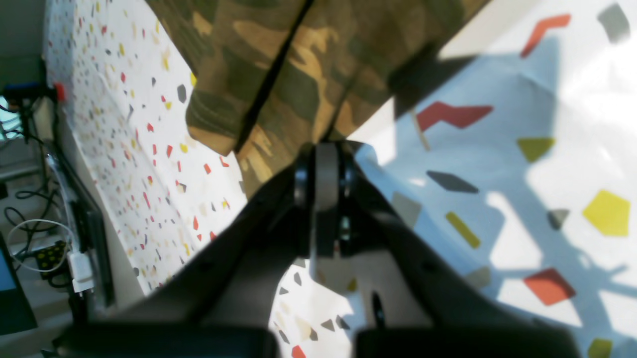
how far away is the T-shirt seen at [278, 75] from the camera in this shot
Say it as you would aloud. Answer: six inches
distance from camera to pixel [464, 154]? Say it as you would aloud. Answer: four inches
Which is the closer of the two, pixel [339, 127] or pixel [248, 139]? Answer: pixel [339, 127]
